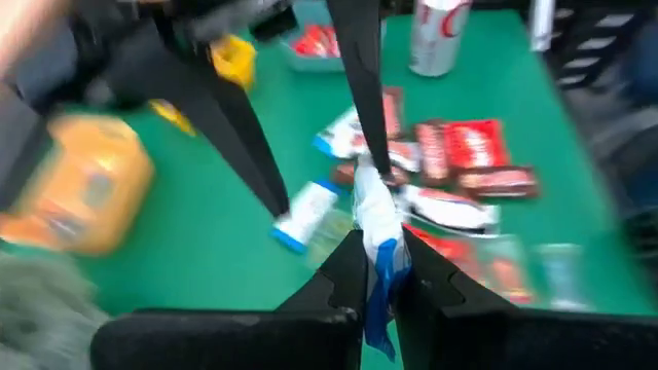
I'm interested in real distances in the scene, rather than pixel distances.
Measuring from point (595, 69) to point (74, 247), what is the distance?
84.9cm

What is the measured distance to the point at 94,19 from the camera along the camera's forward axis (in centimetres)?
11.9

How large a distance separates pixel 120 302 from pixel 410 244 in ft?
1.247

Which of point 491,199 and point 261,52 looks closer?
point 491,199

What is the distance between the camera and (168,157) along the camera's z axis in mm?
453

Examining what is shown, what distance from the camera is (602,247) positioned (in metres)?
0.340

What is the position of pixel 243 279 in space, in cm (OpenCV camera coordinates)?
(-9.5, 9.8, 35.7)

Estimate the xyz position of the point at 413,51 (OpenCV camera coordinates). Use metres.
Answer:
(0.114, -0.190, 0.462)

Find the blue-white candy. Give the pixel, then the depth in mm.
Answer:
(379, 231), 94 mm

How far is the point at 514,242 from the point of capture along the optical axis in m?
0.345

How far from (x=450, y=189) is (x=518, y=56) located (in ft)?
0.880

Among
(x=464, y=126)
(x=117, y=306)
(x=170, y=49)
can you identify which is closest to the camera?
(x=170, y=49)

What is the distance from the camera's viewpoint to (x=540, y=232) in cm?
35.3

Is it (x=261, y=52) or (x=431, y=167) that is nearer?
(x=431, y=167)

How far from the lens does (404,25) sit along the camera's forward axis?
1.822ft

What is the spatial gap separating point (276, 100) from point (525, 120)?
343 mm

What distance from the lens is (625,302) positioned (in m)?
0.312

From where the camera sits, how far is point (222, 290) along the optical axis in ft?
1.160
